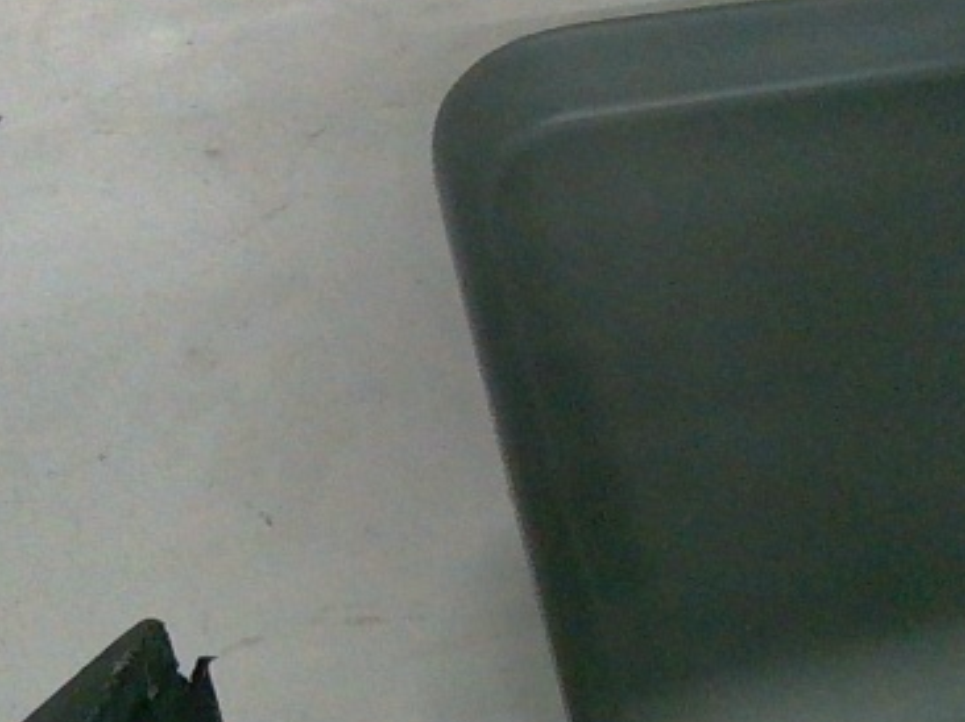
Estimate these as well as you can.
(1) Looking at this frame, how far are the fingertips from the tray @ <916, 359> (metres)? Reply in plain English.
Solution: The tray @ <916, 359> is 0.106 m away.
